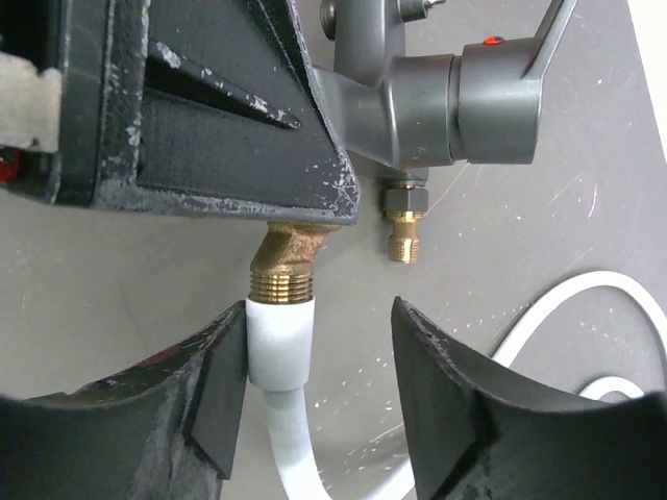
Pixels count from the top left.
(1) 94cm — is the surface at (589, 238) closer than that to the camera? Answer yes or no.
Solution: yes
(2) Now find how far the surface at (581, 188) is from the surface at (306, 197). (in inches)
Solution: ~16.0in
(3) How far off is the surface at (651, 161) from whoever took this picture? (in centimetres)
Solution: 50.5cm, roughly.
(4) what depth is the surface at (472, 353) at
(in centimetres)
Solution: 9.7cm from the camera.
